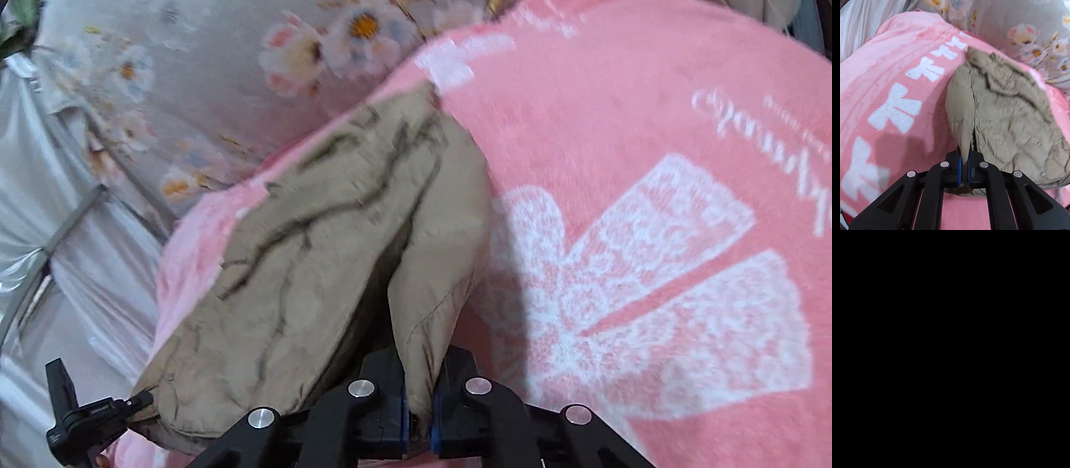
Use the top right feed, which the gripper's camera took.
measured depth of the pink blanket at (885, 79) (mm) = 245
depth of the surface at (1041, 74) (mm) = 640
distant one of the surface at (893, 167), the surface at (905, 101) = surface at (905, 101)
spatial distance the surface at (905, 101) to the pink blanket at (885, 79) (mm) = 103
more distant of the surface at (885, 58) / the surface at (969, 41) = surface at (969, 41)
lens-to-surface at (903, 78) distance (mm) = 266
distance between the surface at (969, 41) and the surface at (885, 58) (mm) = 450
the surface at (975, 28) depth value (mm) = 526
